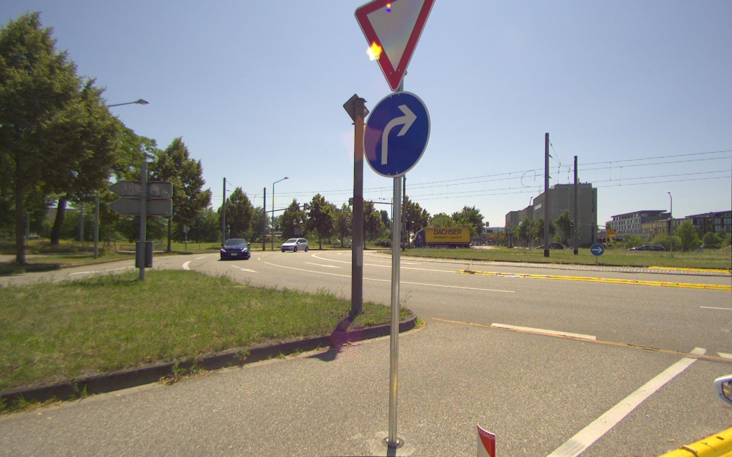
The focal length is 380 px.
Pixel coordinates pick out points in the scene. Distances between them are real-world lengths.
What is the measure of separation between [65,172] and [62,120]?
2.42 meters

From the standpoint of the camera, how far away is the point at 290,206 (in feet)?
235

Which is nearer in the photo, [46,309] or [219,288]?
[46,309]

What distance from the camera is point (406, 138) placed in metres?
2.69

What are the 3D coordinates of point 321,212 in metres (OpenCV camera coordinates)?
(-8.01, -3.07, 63.65)

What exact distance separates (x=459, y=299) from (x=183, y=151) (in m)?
37.0

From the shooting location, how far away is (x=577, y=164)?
34.1 metres

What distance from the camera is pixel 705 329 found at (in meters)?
6.15

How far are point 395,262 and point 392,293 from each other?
965 cm

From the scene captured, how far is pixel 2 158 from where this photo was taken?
16142 millimetres

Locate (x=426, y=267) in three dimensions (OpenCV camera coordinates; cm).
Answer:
(260, 156, 1683)

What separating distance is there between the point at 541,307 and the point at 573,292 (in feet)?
8.85

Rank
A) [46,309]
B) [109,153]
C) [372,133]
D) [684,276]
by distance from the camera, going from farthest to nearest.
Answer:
[109,153] → [684,276] → [46,309] → [372,133]

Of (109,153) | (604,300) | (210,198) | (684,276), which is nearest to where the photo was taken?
(604,300)

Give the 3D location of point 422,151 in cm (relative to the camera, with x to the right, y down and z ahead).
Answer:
(37, -53, 259)

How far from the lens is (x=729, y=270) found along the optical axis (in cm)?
1466

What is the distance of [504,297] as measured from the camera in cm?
908

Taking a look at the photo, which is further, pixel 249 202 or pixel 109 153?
pixel 249 202

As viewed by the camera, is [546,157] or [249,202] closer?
[546,157]

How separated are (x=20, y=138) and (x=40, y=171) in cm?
158

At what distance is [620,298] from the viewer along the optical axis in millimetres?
8973

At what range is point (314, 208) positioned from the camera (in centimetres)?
6468

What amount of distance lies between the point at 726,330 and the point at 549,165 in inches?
920
